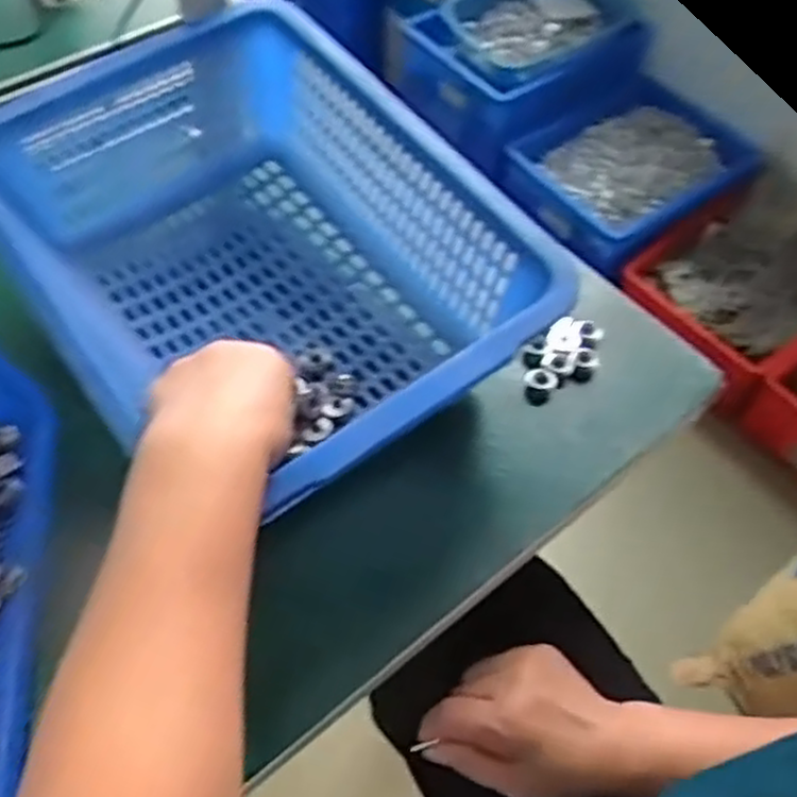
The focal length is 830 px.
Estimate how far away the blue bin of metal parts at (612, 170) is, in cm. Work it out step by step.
Opposite edges: (541, 225), (700, 108)
Real size ≈ 35.1 cm
Apparent size = √((700 - 541)² + (225 - 108)²) = 197 px
Distance = focal length · real size / apparent size = 830 · 35.1 / 197 = 147.9 cm
